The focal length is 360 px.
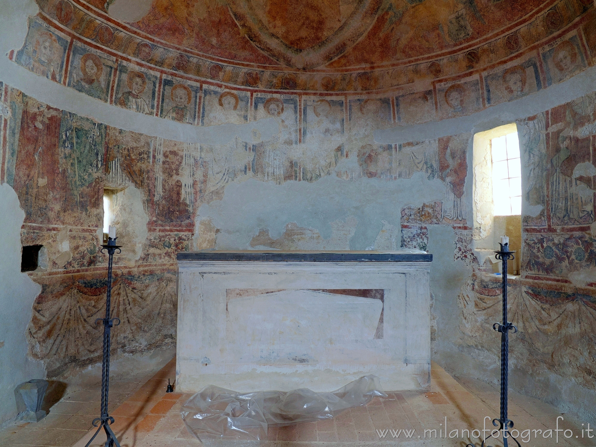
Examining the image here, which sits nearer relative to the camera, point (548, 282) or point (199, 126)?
point (548, 282)

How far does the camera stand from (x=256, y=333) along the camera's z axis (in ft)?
13.4

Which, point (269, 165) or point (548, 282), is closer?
point (548, 282)

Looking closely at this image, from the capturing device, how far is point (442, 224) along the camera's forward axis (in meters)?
6.36

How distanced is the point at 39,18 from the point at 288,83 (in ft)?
13.0

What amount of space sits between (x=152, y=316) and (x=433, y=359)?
4873 millimetres

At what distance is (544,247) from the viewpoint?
4.95m

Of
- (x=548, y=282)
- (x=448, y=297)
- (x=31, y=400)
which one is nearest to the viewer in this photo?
(x=31, y=400)

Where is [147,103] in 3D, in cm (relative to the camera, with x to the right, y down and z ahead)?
(-255, -202, 611)

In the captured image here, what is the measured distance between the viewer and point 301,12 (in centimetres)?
653

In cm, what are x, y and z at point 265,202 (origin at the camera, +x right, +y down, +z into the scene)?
(-62, -40, 690)

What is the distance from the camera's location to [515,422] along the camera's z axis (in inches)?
160

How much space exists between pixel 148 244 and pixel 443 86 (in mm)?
5784

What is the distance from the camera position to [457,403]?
3.90 metres

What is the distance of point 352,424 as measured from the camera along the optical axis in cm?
345

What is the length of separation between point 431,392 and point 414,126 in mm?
4599

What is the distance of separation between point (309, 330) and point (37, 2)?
17.1 ft

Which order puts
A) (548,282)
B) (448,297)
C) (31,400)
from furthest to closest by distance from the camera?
(448,297), (548,282), (31,400)

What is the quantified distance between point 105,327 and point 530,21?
6.53m

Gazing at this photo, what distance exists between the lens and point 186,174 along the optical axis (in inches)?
256

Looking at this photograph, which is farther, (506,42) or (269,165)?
(269,165)

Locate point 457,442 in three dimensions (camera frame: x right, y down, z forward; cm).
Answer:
(141, 194, 320)

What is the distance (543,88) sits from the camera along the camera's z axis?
16.6 ft
